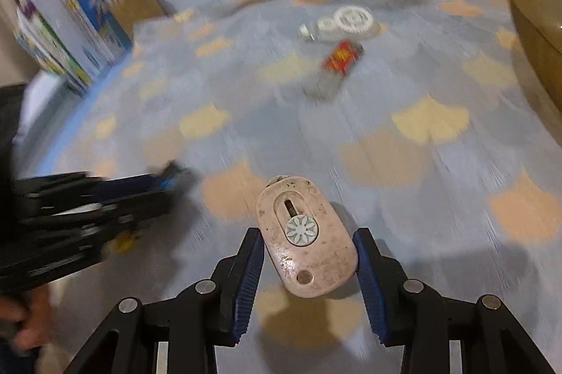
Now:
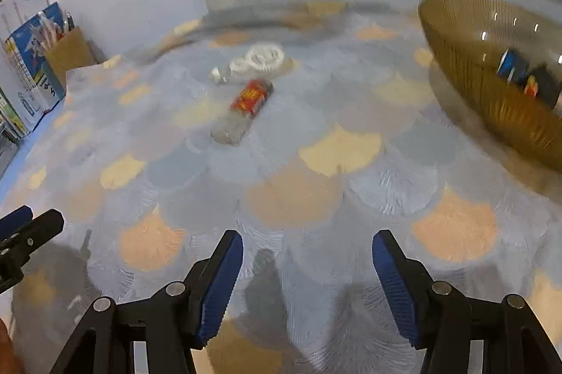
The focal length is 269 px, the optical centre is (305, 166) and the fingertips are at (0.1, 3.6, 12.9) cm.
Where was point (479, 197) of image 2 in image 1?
[549, 186]
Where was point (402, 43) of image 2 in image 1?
[486, 21]
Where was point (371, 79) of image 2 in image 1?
[458, 54]
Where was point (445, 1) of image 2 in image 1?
out of view
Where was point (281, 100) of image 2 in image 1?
[371, 63]
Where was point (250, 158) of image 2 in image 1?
[343, 117]
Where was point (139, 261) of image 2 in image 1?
[223, 210]
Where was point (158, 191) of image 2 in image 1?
[245, 141]
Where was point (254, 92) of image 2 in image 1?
[345, 53]
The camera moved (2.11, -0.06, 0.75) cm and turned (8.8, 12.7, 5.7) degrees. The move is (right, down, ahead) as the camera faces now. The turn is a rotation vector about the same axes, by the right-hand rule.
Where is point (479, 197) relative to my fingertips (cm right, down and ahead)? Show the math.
Match in image 1: (549, 186)
Lens distortion: too large to triangulate
Depth by eye ≈ 13.9 cm
Right of the camera ≈ 10.7 cm
Down from the camera ≈ 1.9 cm
From the fingertips = (right, down, depth) - fingertips = (10.7, 1.9, 13.9) - (0.1, 3.6, 12.9) = (10.6, -1.7, 1.0) cm
Between the fingers? no
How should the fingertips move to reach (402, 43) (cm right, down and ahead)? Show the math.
Match in image 1: (486, 21)
Lens distortion: too large to triangulate
Depth by eye ≈ 27.8 cm
Right of the camera ≈ 11.5 cm
Down from the camera ≈ -14.6 cm
From the fingertips = (right, down, depth) - fingertips = (11.5, -14.6, 27.8) - (0.1, 3.6, 12.9) = (11.4, -18.2, 14.9) cm
Between the fingers? no
